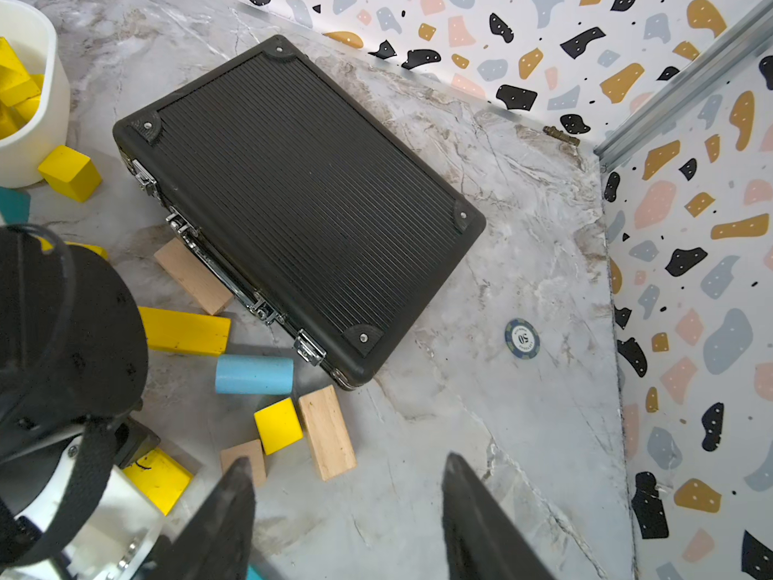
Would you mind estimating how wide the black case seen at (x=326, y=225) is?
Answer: 11.4 in
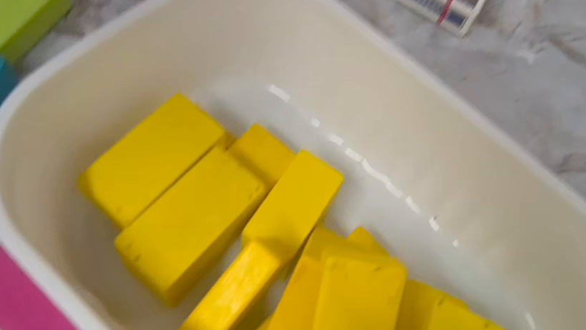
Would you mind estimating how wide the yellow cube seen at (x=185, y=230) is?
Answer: 1.3 in
